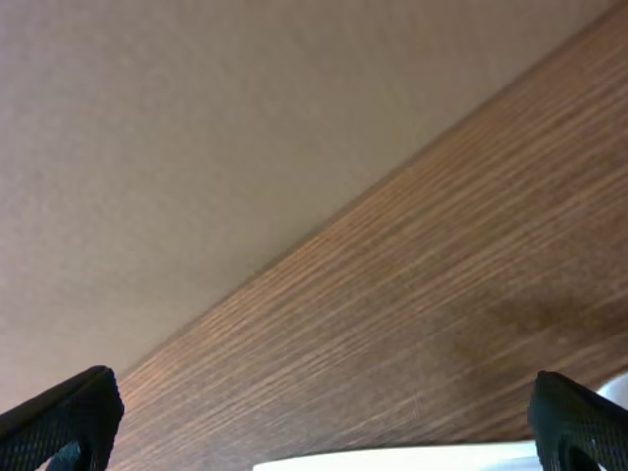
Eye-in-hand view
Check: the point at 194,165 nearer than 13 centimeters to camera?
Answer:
Nope.
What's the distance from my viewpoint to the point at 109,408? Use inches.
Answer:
3.6
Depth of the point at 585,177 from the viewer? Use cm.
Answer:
14.5
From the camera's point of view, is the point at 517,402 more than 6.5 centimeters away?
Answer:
Yep.
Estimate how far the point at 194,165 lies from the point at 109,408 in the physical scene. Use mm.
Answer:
99
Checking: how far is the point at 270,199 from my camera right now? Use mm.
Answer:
190
